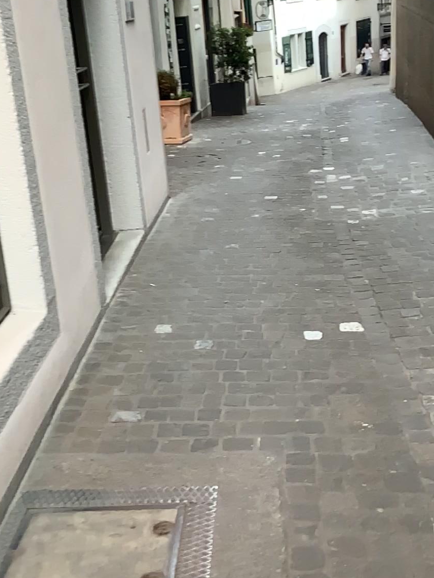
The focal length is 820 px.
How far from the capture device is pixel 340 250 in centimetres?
490

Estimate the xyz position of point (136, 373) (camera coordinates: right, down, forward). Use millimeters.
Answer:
(-340, 357, 3464)

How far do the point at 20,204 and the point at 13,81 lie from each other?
1.48ft

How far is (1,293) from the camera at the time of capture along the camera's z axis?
3.11 metres

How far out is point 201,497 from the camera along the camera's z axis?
101 inches

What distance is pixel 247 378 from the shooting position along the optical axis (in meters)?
3.36

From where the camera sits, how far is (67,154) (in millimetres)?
3543

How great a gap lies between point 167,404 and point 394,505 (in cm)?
100

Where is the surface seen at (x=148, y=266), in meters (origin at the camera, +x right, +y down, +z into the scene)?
(-0.41, -0.14, 4.91)

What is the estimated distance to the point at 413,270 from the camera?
14.7ft

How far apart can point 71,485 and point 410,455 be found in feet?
3.63

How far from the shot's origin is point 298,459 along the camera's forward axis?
9.04ft

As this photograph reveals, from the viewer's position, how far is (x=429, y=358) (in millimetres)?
3420

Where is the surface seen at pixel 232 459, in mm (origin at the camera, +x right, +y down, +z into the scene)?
(51, 563, 2771)

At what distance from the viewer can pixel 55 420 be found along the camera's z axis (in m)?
3.11
